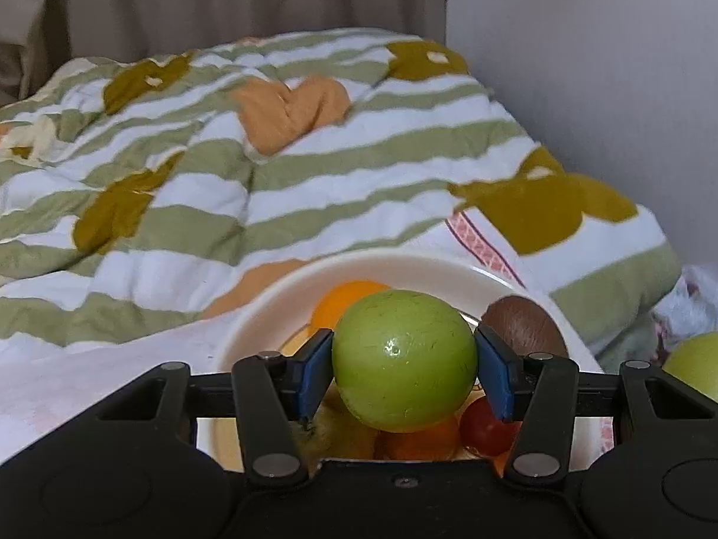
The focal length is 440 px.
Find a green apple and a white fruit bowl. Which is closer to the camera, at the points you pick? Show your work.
Green apple: at (404, 349), depth ≈ 12.7 cm
White fruit bowl: at (280, 312), depth ≈ 24.0 cm
Comparison: 12.7 < 24.0
Answer: green apple
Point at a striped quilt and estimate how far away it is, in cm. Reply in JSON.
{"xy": [125, 203], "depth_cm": 54.9}
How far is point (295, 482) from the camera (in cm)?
5.8
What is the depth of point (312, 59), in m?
0.944
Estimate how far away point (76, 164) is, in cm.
64.2
